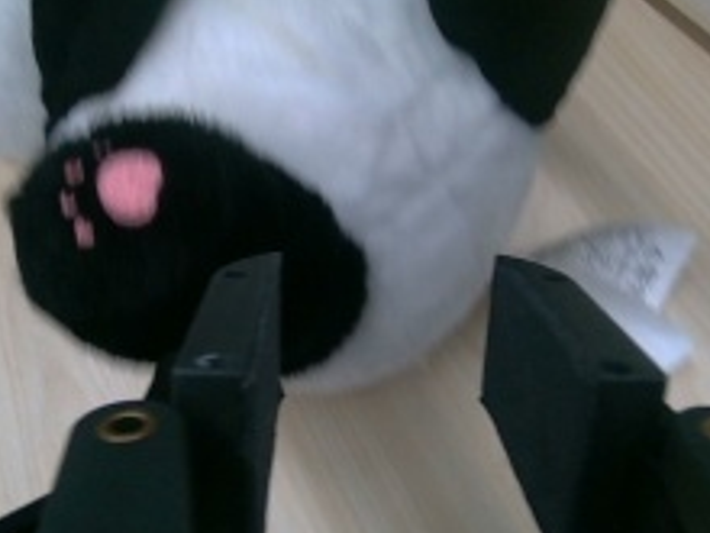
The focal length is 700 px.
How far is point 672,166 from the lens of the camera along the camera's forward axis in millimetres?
260

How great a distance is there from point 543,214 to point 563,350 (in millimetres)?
181

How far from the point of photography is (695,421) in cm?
7.0

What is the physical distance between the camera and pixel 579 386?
7.4 centimetres

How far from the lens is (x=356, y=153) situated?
0.453 ft

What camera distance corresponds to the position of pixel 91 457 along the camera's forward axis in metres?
0.062

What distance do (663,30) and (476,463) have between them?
0.192 meters

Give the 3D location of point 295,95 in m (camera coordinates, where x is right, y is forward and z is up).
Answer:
(-0.012, 0.135, 0.033)

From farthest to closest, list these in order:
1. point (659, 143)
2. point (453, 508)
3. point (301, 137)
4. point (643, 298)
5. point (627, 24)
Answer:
point (627, 24) > point (659, 143) > point (643, 298) > point (453, 508) > point (301, 137)

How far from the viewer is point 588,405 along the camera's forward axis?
0.237ft

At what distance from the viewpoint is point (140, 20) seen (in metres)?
0.140

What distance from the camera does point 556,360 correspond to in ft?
0.262

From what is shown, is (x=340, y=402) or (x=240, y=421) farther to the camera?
(x=340, y=402)

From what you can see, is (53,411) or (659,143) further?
(659,143)

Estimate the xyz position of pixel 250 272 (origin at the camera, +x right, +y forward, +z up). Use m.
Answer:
(-0.014, 0.096, -0.001)

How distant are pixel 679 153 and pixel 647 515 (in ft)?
0.716

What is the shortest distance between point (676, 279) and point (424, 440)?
10.2 cm

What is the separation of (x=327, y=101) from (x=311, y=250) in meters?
0.029

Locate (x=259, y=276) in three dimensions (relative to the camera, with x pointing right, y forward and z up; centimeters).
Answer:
(-1.3, 9.5, -0.1)

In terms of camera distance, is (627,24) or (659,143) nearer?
(659,143)

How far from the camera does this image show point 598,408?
0.072 meters

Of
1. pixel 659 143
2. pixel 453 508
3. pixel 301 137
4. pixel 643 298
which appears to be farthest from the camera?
pixel 659 143
